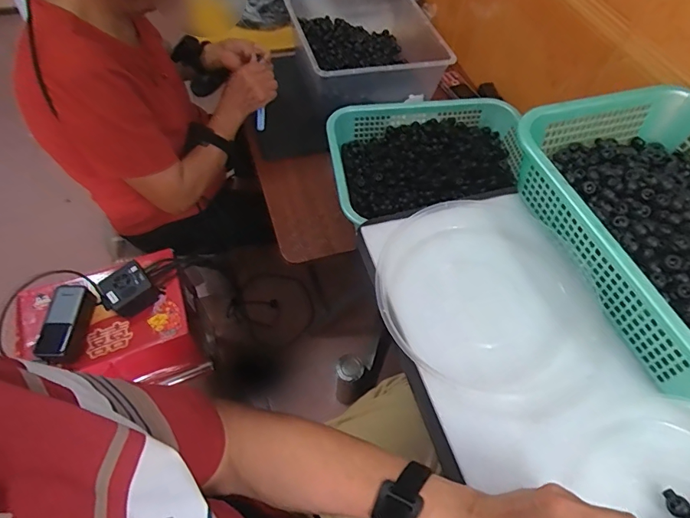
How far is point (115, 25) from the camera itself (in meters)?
0.746

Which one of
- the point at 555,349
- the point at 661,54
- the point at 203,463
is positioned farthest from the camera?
the point at 661,54

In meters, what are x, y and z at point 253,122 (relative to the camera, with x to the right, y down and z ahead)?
(-0.181, -0.272, 0.884)

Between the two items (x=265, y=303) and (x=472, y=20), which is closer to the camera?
(x=472, y=20)

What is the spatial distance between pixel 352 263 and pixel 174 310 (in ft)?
1.880

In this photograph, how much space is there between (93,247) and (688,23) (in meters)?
1.810

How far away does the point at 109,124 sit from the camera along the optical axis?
0.694 meters

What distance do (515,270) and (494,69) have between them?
0.925 m

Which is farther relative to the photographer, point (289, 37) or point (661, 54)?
point (289, 37)

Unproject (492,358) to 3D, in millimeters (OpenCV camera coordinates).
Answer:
(159, 107, 480)

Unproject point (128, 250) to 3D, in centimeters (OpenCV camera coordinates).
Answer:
(-51.3, -1.9, 105.1)

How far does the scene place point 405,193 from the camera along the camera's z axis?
0.853m

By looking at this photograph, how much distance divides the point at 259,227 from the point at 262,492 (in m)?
0.723

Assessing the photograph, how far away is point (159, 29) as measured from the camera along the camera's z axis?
2.935 ft

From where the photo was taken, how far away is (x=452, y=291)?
520mm

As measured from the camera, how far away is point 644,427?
0.433 m

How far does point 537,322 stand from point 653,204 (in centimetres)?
20.6

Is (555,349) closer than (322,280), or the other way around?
(555,349)

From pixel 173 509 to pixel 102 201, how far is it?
76.0 centimetres

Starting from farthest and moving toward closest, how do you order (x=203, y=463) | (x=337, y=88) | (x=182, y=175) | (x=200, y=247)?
(x=200, y=247), (x=337, y=88), (x=182, y=175), (x=203, y=463)

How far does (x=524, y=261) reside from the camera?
20.97 inches

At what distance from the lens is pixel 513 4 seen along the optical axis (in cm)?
112.9

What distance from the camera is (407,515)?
0.364 metres
